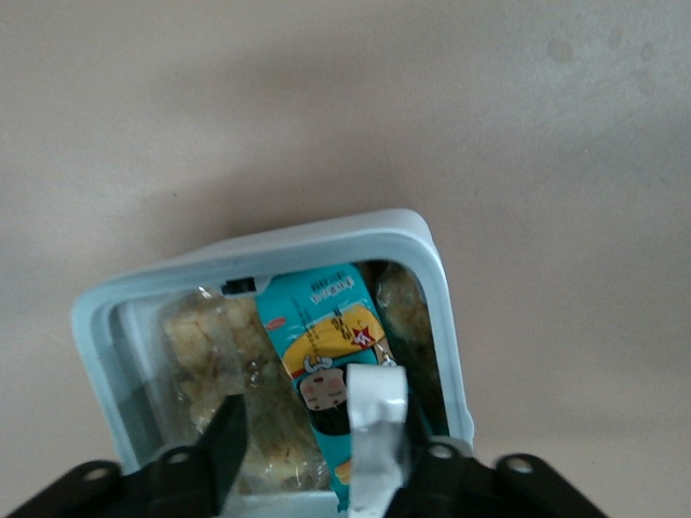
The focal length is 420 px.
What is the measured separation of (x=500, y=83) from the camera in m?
0.228

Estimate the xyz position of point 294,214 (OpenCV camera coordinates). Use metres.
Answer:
(-0.034, -0.029, 0.263)

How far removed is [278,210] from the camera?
0.868ft

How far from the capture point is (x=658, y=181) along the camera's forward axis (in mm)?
227

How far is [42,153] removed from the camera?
28.1cm

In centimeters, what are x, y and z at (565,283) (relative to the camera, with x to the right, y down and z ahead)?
(12.9, 1.3, 24.7)

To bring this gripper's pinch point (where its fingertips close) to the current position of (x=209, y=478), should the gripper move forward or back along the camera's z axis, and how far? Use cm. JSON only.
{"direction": "back", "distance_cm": 4.9}

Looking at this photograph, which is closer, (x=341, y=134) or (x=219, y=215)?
(x=341, y=134)

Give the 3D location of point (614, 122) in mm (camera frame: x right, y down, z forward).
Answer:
(144, -75, 224)

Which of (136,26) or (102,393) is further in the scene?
(136,26)

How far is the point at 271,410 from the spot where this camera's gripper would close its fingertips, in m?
0.037

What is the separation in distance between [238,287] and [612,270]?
0.213 m

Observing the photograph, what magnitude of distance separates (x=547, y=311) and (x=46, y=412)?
380 millimetres

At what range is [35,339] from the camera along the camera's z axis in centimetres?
31.6

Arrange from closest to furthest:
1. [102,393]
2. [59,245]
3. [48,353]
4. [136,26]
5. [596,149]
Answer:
[102,393], [596,149], [136,26], [59,245], [48,353]

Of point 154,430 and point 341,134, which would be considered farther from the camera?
point 341,134

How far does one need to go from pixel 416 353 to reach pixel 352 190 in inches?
4.61

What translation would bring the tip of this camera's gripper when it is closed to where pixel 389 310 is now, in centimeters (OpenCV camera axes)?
(2.8, -3.9, 1.4)

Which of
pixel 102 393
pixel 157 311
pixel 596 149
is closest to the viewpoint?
pixel 102 393

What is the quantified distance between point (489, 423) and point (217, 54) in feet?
0.951

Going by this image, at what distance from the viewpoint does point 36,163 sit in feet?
0.931

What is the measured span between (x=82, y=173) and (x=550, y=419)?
1.150 feet

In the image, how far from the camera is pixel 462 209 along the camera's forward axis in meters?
0.247

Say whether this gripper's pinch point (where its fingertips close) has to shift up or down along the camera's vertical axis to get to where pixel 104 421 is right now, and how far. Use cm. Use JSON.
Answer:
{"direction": "down", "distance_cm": 6.5}

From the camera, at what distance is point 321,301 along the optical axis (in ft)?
0.575

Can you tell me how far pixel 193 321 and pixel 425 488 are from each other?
0.136 m

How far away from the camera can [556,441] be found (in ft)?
0.889
